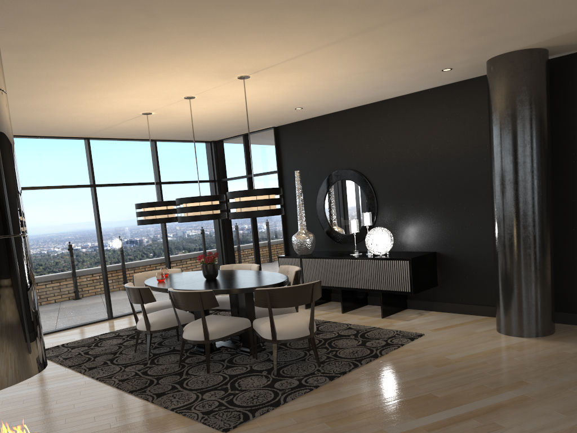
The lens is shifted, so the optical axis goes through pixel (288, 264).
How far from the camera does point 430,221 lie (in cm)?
621

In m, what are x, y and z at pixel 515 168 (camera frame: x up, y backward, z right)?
(0.92, -4.75, 2.17)

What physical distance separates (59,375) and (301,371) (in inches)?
98.4

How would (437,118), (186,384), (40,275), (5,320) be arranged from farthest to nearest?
(40,275) > (437,118) > (186,384) > (5,320)

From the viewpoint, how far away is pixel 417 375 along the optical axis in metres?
4.18

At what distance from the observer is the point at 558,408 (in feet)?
11.0

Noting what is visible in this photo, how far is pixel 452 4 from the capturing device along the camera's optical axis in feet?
10.9

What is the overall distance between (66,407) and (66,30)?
289 cm

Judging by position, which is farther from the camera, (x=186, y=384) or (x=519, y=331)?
(x=519, y=331)

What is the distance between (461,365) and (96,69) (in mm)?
3942

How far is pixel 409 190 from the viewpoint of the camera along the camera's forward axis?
6.35 metres

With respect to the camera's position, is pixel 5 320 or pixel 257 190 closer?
pixel 5 320

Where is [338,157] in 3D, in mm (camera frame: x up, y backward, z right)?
(1513, -7063, 708)

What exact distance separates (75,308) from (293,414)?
484 centimetres

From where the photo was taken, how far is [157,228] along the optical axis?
8.18 m

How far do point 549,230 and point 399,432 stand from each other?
2816mm

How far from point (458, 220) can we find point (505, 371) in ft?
7.68

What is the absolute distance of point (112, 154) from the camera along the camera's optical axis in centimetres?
762

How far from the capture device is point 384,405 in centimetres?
364

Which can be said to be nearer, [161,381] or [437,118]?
[161,381]

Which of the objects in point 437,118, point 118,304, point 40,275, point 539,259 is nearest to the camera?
point 539,259

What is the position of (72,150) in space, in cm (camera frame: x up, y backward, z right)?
(164, -719, -312)

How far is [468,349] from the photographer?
4.73 meters
